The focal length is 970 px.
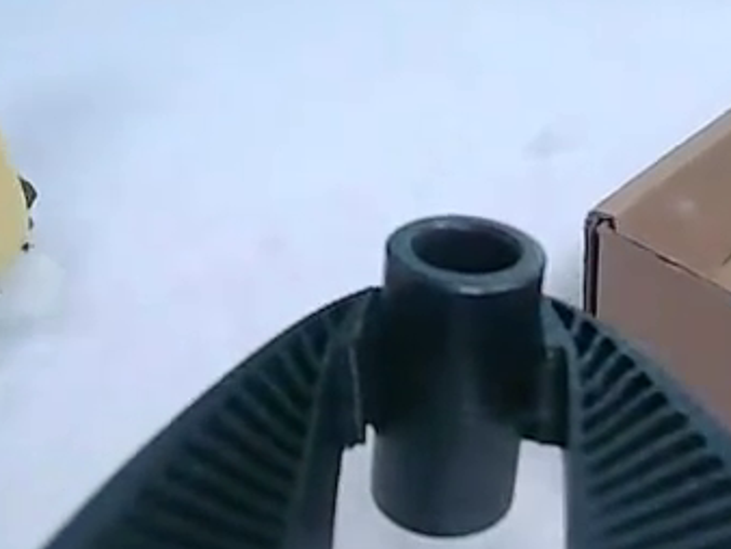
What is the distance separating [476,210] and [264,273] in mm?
63

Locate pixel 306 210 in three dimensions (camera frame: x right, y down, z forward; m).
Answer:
(-0.018, -0.019, 0.300)

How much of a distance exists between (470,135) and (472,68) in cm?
5.7

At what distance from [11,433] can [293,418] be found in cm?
15.0

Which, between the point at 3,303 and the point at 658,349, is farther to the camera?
the point at 3,303

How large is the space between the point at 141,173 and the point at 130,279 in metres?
0.063

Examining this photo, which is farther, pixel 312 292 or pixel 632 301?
pixel 312 292

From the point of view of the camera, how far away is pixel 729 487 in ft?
0.302

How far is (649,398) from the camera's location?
106mm

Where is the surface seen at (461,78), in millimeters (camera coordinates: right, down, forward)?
(36, -74, 364)

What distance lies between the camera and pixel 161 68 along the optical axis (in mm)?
408

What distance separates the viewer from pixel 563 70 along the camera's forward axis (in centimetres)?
36.0

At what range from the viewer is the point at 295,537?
94mm

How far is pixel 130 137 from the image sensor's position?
35.8cm

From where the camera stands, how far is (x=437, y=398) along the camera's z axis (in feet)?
0.399

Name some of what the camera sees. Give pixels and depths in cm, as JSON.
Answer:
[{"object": "sleeve", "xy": [459, 409], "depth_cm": 12.2}]

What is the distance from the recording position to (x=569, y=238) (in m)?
0.268

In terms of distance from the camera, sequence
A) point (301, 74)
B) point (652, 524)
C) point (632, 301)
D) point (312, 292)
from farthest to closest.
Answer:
point (301, 74) > point (312, 292) > point (632, 301) > point (652, 524)
